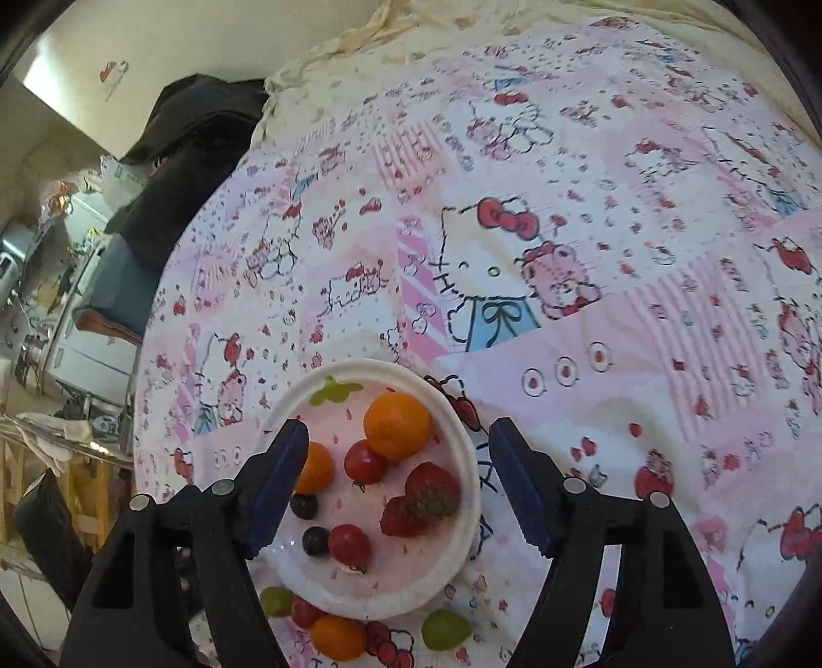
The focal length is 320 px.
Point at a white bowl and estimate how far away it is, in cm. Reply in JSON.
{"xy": [406, 574], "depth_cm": 17.4}
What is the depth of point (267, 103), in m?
0.835
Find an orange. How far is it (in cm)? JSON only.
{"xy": [395, 423], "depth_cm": 18.7}
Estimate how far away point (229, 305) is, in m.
0.372
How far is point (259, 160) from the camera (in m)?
0.563
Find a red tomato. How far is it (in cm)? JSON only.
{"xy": [366, 467], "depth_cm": 20.3}
